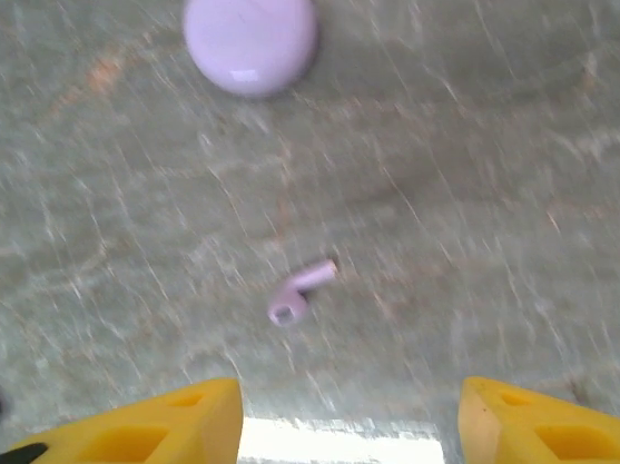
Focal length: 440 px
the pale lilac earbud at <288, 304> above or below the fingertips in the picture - Above.
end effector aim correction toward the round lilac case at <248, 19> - 0.036 meters left, 0.074 meters up.
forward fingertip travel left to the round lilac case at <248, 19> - 0.105 meters.
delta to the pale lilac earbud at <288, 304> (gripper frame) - 0.023 meters left, 0.025 meters down, 0.070 meters forward.
